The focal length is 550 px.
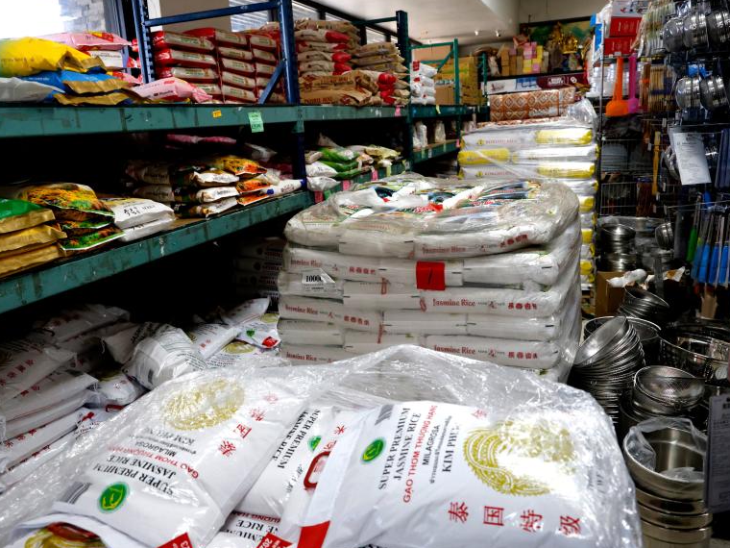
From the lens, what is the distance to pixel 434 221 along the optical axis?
70.5 inches

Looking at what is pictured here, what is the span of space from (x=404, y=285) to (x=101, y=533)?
1.10 metres

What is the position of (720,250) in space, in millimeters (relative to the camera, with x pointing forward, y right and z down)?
(3318, 2125, -141)

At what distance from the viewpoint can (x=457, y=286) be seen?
176 centimetres

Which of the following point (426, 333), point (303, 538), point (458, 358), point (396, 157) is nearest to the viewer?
point (303, 538)

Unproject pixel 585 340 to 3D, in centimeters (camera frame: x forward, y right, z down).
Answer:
(271, 108, 33)

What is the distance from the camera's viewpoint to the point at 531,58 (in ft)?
36.8

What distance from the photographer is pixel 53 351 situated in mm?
1809

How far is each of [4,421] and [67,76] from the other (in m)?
0.98

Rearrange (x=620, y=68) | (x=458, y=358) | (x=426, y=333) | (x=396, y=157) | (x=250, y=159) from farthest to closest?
(x=620, y=68)
(x=396, y=157)
(x=250, y=159)
(x=426, y=333)
(x=458, y=358)

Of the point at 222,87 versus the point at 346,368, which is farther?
the point at 222,87

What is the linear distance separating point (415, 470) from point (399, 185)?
1.69m

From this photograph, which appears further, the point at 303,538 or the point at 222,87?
the point at 222,87

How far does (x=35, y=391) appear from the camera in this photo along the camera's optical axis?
169cm

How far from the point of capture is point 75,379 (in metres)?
1.82

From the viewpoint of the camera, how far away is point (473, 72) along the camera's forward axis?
7763 mm

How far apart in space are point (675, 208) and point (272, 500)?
363 centimetres

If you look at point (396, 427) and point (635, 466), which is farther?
point (635, 466)

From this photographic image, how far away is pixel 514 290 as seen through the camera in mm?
1707

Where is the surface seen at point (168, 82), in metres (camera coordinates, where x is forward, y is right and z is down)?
(1.92, -0.69, -0.67)

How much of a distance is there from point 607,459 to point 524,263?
70cm

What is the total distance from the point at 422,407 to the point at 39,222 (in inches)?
42.6

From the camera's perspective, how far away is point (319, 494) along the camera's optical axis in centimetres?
106
